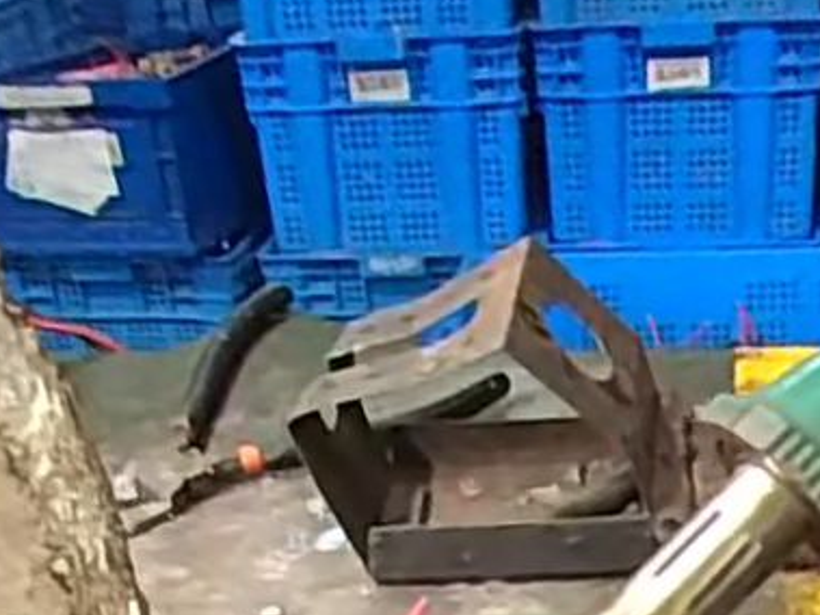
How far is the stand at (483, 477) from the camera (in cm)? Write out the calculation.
Edges: (389, 308), (620, 576)
Real span ≈ 10.6 cm
Span in the image = √((620 − 389)² + (576 − 308)²) = 354 px
Focal length ≈ 1470 px
Depth = focal length × real span ÷ span in the image = 1470 × 10.6 ÷ 354 = 44.0 cm
